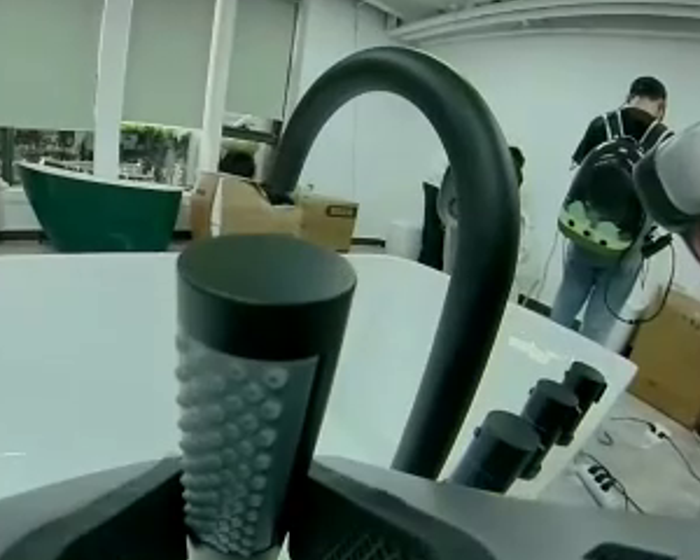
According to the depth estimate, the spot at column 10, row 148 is one hundred seventy-nine centimetres from the camera.
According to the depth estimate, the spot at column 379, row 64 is sixteen centimetres from the camera.
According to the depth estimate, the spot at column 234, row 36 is two hundred sixty-five centimetres from the camera.
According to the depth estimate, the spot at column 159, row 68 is two hundred thirty-four centimetres from the camera.
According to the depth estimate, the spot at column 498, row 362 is eighty-four centimetres from the camera.
